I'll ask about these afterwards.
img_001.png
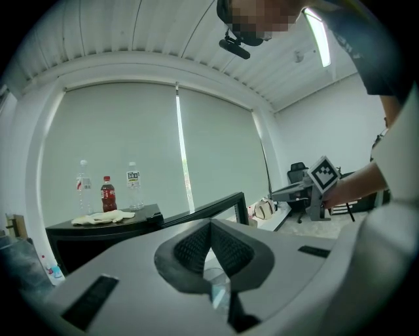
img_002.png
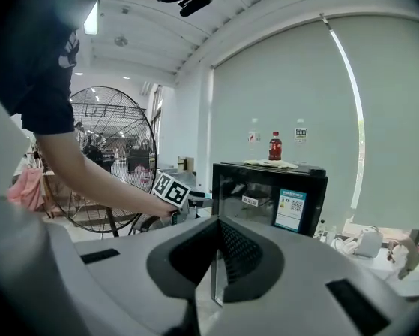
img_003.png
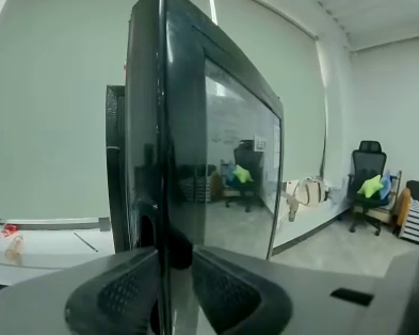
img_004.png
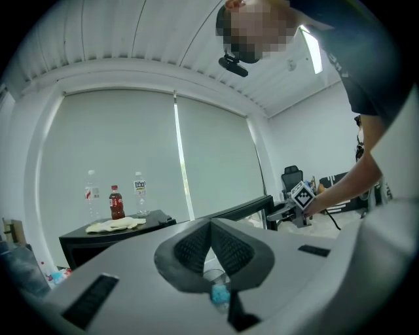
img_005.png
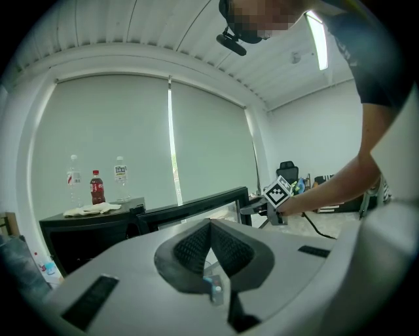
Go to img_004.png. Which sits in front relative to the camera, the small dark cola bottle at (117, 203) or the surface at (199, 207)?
the small dark cola bottle at (117, 203)
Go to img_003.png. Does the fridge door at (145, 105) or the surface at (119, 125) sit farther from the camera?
the surface at (119, 125)
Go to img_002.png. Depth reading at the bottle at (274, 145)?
48.7 cm
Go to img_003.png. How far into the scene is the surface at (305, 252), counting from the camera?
145.1 cm
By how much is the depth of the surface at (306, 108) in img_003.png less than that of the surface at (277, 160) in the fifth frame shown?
53.9 cm
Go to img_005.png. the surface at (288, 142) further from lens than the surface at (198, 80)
yes
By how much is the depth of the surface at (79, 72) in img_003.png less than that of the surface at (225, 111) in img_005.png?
98.2 cm
